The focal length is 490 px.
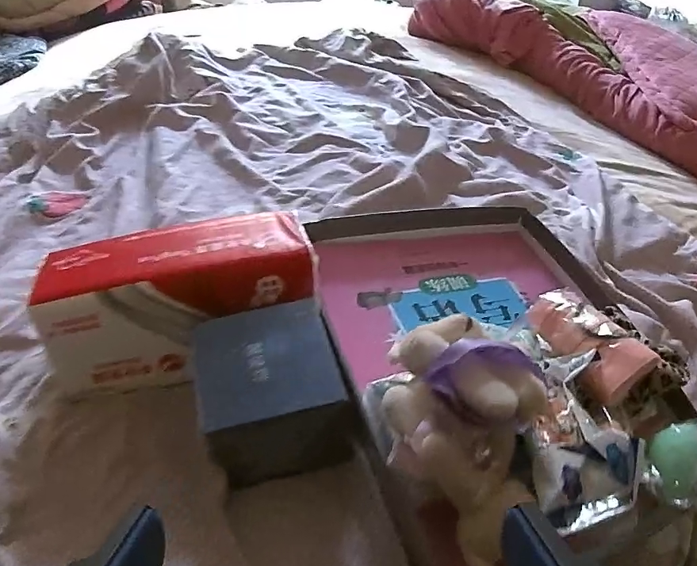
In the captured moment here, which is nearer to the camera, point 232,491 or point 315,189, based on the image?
point 232,491

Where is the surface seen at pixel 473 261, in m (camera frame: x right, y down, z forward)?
(0.108, -0.020, 0.413)

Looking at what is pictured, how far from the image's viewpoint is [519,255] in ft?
1.40

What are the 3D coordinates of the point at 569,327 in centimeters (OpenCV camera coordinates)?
(14.1, 2.4, 28.7)

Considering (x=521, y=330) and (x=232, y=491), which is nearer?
(x=232, y=491)

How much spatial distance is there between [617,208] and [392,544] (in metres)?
0.47

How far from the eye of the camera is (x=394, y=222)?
41.4 cm

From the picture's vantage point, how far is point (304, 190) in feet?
1.63

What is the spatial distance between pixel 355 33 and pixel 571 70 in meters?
0.45

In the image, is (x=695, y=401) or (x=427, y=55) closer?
(x=695, y=401)

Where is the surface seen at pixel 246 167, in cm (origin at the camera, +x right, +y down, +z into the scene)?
(-11.1, -13.0, 52.3)

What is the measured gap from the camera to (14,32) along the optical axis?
131.0 centimetres

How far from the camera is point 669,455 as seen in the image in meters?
0.23

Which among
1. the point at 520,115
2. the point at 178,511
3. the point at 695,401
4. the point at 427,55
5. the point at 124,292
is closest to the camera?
the point at 178,511

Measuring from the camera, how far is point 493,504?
0.20m

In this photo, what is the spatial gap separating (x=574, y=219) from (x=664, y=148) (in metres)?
0.46

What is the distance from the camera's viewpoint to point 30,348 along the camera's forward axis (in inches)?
12.25

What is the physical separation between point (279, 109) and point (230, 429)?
1.788ft

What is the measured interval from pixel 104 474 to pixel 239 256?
15.2cm

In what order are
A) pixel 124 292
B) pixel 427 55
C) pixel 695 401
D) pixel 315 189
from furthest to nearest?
pixel 427 55 → pixel 315 189 → pixel 695 401 → pixel 124 292

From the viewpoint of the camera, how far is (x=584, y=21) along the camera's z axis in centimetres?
108.3

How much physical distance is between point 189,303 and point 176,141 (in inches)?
14.51

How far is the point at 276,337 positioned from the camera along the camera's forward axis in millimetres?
261
